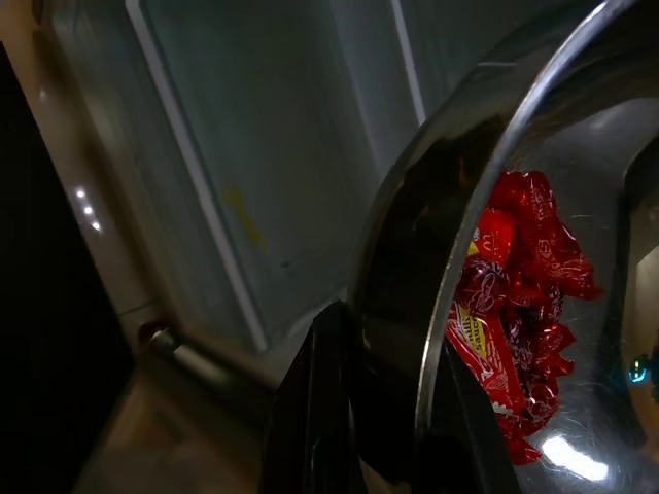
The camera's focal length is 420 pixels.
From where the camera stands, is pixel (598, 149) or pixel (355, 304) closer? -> pixel (355, 304)
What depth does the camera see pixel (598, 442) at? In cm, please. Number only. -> 16.2
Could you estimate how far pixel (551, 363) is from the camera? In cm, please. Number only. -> 14.3
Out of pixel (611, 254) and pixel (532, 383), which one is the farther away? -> pixel (611, 254)
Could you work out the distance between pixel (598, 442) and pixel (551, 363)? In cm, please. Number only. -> 4.9
